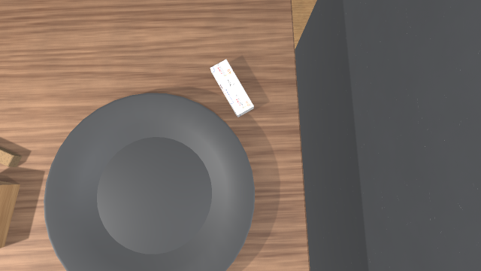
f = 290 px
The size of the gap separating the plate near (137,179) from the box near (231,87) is 0.021 metres.
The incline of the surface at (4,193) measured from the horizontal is 90°.
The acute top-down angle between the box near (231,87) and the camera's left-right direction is 60°.
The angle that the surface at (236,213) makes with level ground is 24°.
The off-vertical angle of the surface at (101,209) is 88°.
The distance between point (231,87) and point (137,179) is 0.175 metres.
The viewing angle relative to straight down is 8°.
